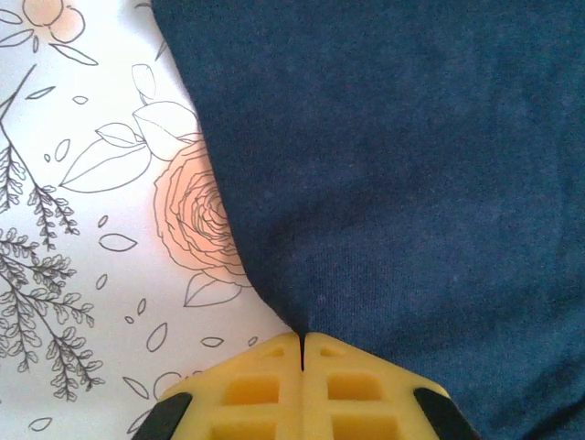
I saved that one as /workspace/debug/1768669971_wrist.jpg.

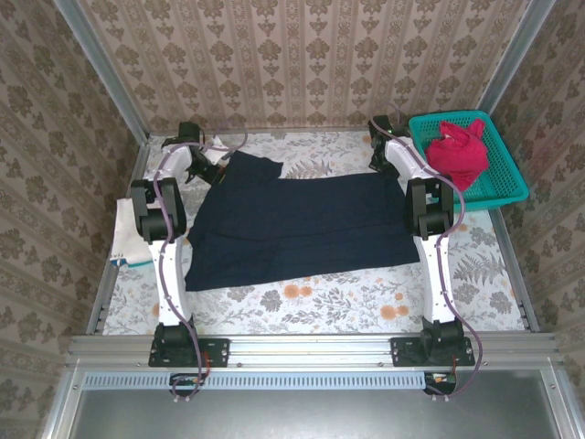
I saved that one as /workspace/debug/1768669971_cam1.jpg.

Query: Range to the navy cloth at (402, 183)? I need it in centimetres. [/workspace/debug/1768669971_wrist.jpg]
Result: 9.5 cm
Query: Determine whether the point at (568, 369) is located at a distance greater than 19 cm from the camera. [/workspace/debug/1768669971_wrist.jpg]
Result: nope
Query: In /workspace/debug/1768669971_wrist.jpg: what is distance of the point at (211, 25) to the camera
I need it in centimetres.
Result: 9.3 cm
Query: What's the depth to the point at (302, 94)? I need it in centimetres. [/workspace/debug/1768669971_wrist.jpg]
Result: 9.4 cm
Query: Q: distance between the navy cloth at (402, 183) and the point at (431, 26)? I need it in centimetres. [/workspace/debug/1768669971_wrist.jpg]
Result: 4.4 cm
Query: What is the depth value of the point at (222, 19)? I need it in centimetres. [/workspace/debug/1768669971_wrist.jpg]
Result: 9.3 cm
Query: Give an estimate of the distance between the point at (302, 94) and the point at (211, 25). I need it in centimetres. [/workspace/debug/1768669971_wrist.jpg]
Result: 3.0 cm
